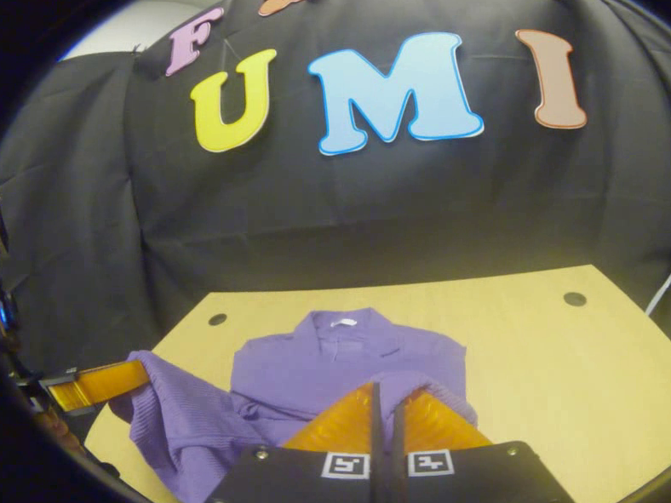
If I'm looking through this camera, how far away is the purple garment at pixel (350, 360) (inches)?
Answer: ~16.1 inches.
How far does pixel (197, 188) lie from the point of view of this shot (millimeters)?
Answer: ~712 millimeters.
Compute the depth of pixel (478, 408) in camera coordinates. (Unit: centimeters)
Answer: ~26.8 centimeters.
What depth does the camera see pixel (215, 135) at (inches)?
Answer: ~25.1 inches.
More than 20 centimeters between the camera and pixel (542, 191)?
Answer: Yes.
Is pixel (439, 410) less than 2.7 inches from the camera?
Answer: No.
